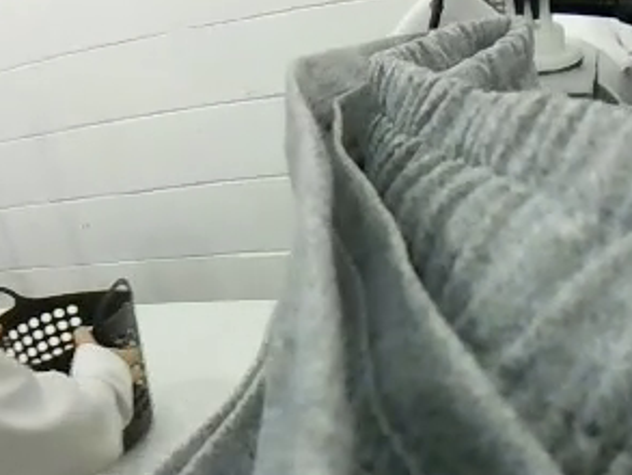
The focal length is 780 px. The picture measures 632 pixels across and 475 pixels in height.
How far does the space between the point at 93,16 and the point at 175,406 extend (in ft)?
3.591

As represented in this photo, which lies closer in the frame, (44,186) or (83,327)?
(83,327)

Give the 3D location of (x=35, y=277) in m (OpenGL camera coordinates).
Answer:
(-0.801, -0.104, -2.131)

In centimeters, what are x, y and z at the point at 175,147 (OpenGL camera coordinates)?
(-34.2, 22.1, -188.0)

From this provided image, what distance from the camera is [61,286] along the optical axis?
2109mm

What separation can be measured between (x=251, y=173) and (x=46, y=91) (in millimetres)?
596

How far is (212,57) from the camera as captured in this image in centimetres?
179.1

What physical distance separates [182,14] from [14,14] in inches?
19.13

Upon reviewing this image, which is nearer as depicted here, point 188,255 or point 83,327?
point 83,327

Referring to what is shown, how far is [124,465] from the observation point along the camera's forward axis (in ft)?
3.460

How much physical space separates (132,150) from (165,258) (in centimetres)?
29.0

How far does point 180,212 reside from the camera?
192.9 cm

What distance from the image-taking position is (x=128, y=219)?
6.494 feet

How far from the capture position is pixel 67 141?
1.951 metres

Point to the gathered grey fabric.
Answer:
(499, 409)

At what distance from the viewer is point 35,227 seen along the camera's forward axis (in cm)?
206.9

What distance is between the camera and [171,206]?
1931 millimetres
